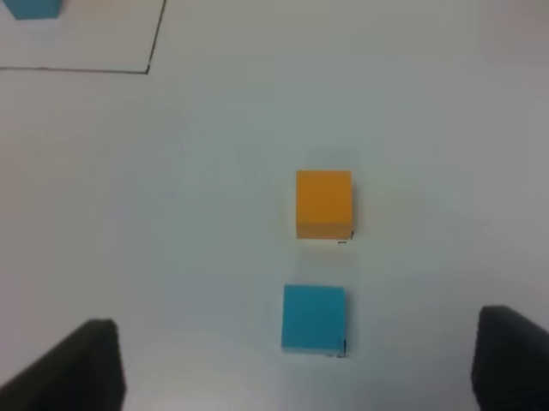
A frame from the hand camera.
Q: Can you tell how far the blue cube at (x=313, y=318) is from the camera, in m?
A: 0.34
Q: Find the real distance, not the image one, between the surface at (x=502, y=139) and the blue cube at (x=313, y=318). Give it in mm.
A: 218
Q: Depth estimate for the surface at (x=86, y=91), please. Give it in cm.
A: 46
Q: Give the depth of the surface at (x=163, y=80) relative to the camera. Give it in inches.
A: 18
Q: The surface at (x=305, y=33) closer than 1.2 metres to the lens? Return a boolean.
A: true
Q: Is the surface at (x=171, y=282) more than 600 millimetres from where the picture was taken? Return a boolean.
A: false
